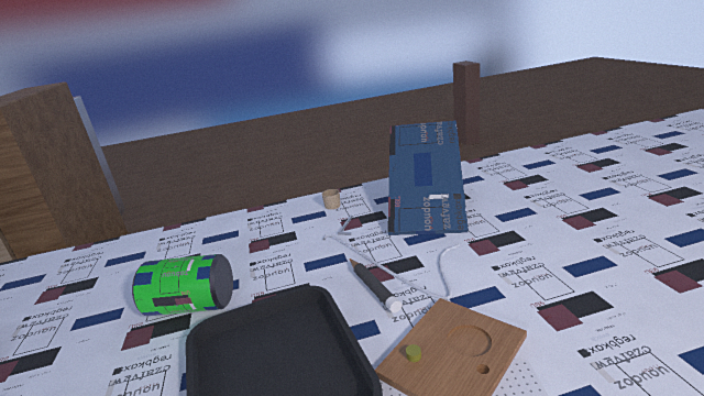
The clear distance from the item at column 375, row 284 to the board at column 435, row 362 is 3.3 cm.
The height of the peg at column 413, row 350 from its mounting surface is 0.9 cm.
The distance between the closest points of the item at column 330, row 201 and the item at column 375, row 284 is 19.2 cm.
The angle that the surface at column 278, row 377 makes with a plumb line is 90°.
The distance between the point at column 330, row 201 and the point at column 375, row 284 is 27.8 cm.
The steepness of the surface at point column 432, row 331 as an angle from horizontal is 0°.
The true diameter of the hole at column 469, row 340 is 4.7 cm.
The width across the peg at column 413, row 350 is 1.6 cm.
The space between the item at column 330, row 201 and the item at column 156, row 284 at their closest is 25.3 cm.
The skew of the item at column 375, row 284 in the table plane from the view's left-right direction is 64°.
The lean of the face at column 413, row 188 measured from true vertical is 62°.
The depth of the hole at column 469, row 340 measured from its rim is 0.4 cm.
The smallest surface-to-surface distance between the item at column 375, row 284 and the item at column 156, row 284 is 17.0 cm.
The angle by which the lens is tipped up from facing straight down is 65°.
